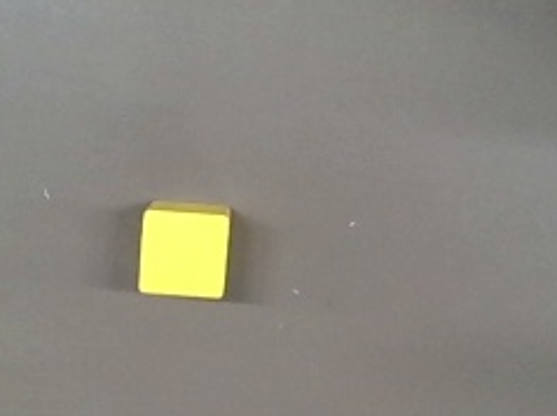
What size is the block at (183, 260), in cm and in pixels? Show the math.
Actual span ≈ 5.6 cm
Opposite edges: (181, 298), (188, 203)
Span in pixels = √((188 - 181)² + (298 - 203)²) = 95 px
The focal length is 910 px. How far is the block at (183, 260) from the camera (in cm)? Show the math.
Distance from the camera = focal length × actual span / span in pixels = 910 × 5.6 / 95 = 53.6 cm
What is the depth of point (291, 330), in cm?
58.0
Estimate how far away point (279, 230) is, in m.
0.570
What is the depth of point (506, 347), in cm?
58.1
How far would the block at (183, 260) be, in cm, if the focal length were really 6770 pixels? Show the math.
Distance from the camera = focal length × actual span / span in pixels = 6770 × 5.6 / 95 = 399.1 cm
